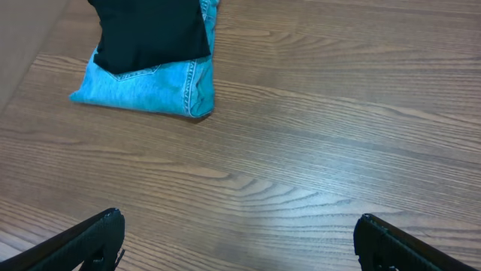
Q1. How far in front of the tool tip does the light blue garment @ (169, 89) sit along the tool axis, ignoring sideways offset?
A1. Approx. 324 millimetres

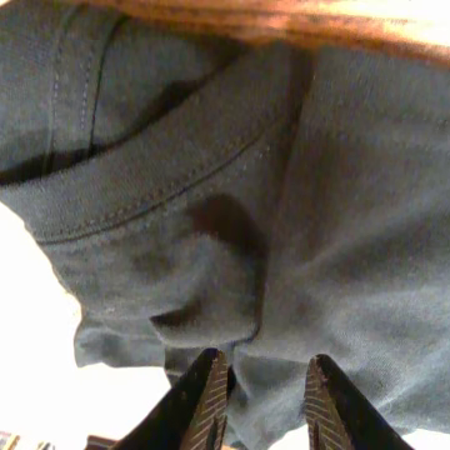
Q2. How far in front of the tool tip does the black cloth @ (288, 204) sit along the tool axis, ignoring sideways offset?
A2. Approx. 53 millimetres

